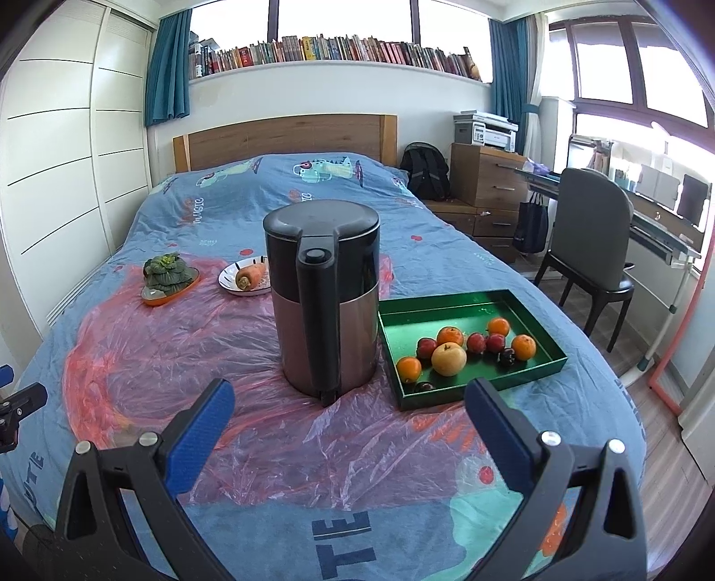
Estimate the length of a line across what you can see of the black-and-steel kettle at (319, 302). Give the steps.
Real size ≈ 12.4 cm
Endpoints: (274, 308), (377, 296)
Size in pixels = sqrt((377 - 274)^2 + (308 - 296)^2) = 104 px
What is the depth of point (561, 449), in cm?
5.4
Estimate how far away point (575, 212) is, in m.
0.829
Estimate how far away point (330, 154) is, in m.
1.431
